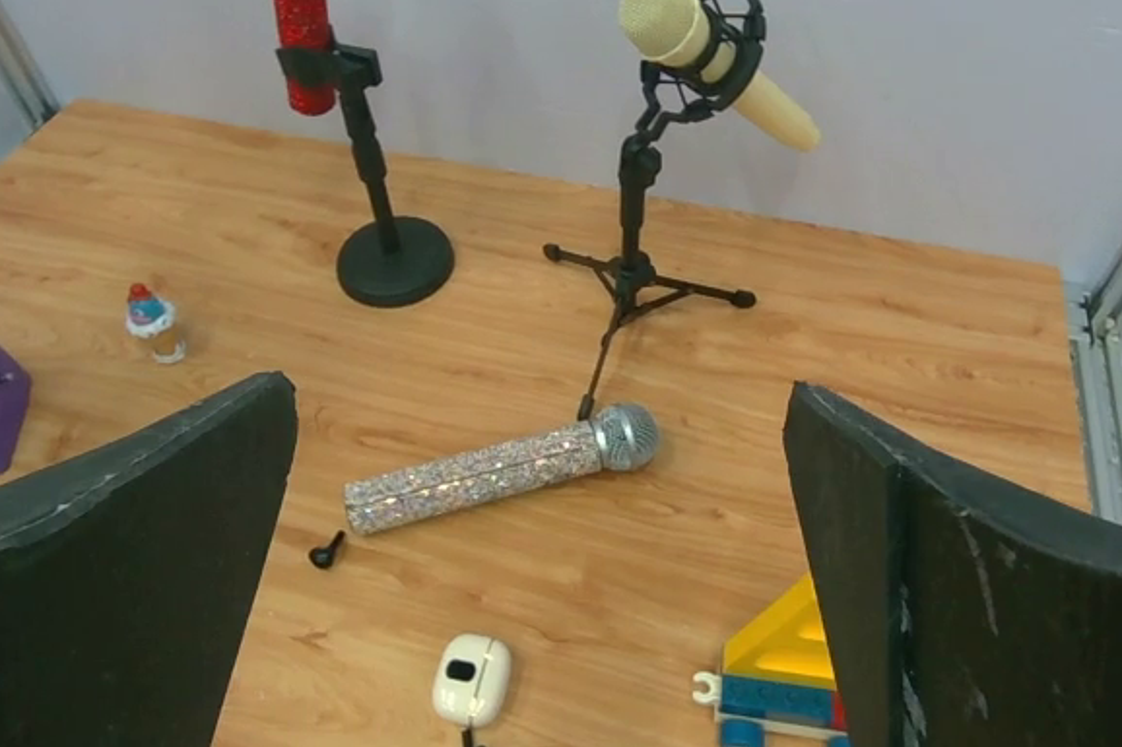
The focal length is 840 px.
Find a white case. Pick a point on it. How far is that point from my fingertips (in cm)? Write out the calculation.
Where the fingertips would meet: at (536, 397), depth ~ 14.9 cm
White case: at (472, 682), depth ~ 51.3 cm
Ahead = object depth - fingertip depth = 51.3 - 14.9 = 36.4 cm
Right of the fingertips ~ -5.4 cm
Down from the fingertips ~ 22.0 cm
Total distance = sqrt(ahead**2 + right**2 + down**2) = sqrt(36.4**2 + (-5.4)**2 + 22.0**2) = 42.9 cm
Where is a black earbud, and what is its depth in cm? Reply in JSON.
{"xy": [327, 552], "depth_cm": 58.8}
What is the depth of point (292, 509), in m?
0.623
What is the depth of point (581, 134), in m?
0.829
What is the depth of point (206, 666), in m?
0.113
